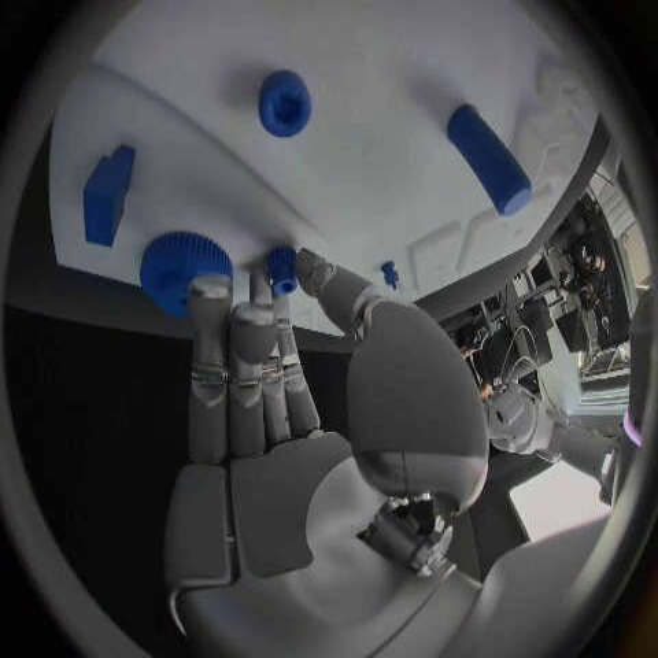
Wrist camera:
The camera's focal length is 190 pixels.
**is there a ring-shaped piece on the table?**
yes, there is

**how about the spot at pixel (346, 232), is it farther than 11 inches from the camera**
nope

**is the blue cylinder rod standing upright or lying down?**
lying down

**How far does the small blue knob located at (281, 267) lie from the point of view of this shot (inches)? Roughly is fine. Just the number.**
4

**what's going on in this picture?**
a grey robot hand is reaching over a white surface with several blue plastic parts scattered on it, with some equipment off to the right.

